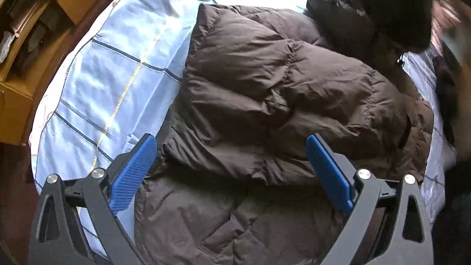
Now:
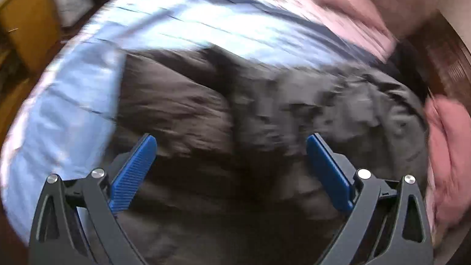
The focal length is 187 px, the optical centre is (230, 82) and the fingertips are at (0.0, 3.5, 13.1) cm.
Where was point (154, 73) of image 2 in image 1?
[241, 30]
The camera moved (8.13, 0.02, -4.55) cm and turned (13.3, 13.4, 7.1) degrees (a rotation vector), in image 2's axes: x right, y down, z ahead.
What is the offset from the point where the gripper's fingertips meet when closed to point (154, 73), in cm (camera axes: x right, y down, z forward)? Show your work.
In image 1: (241, 30)
Lens distortion: too large to triangulate
Estimated depth ≈ 27.1 cm
Right of the camera ≈ -11.6 cm
Down from the camera ≈ -1.3 cm
From the fingertips = (right, down, depth) − fingertips = (-11.6, -1.3, 27.1) − (0.0, 3.5, 13.1) = (-11.6, -4.8, 14.0) cm
Between the fingers? no
